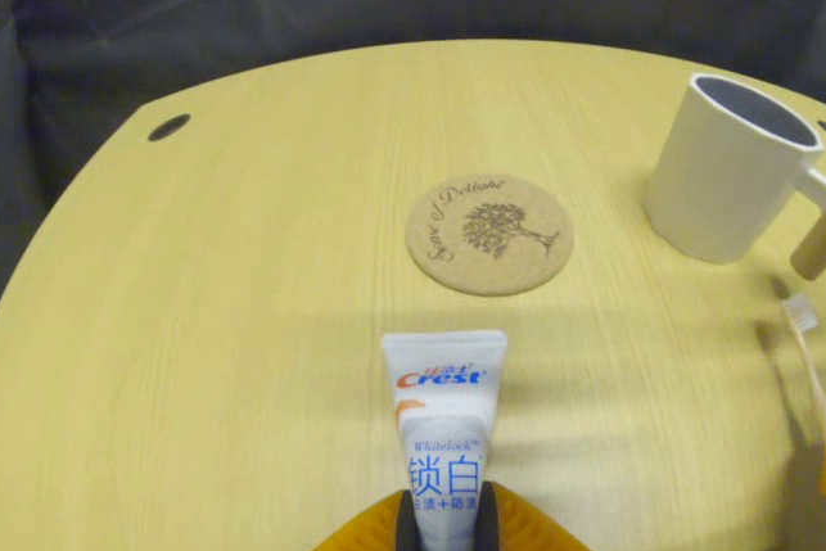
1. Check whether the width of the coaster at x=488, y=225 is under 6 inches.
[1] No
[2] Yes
2
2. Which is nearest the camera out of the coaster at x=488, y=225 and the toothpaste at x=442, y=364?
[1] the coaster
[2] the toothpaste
2
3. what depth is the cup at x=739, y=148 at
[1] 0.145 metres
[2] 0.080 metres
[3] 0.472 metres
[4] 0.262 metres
1
